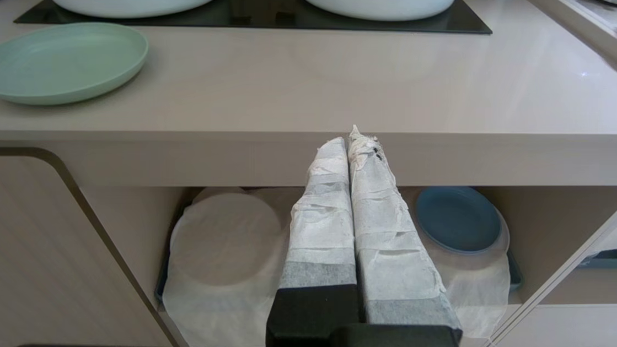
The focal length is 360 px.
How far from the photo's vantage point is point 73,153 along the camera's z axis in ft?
1.34

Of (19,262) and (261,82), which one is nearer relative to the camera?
(261,82)

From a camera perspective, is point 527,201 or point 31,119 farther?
point 527,201

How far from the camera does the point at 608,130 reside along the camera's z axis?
405mm

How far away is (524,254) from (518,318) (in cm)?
17.1

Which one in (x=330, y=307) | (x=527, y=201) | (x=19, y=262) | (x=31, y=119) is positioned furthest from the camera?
(x=527, y=201)

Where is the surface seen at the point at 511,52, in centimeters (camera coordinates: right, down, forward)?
(31.8, -18.9, 53.7)

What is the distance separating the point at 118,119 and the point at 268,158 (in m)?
0.17

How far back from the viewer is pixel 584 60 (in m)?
0.53

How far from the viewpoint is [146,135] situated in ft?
1.26

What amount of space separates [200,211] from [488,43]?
0.67 metres

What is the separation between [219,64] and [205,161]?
0.485 ft

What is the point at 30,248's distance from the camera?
1.737ft

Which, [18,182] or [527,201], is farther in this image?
[527,201]

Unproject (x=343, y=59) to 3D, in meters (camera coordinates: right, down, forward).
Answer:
(0.050, -0.163, 0.502)

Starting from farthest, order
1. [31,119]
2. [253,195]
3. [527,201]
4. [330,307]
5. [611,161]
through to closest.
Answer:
1. [253,195]
2. [527,201]
3. [611,161]
4. [31,119]
5. [330,307]

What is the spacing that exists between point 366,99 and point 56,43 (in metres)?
0.44

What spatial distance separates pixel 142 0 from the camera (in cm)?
55.2

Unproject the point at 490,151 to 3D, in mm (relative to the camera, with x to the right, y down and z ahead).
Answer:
(218, -26, 415)

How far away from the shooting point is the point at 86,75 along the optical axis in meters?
0.45

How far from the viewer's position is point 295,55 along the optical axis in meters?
0.50

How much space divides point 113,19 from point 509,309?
0.96 metres

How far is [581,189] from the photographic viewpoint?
602mm
